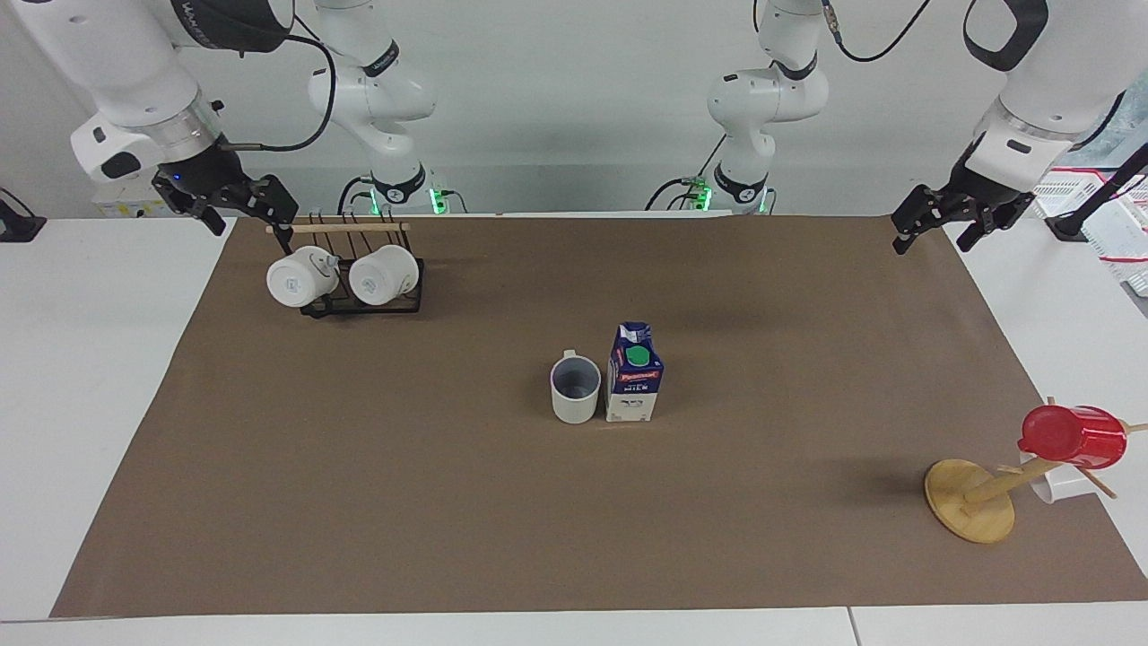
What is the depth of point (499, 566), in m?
0.814
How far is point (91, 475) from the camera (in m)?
0.878
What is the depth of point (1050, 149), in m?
0.547
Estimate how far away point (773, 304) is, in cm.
110.6
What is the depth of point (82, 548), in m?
0.814
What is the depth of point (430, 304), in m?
1.101
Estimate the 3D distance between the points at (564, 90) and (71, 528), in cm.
151.0
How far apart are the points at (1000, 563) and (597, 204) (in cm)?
155.8
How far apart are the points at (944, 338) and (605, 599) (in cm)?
82.2
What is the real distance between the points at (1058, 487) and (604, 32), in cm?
142.2
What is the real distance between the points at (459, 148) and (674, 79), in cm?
71.8
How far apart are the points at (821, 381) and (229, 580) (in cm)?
100.8
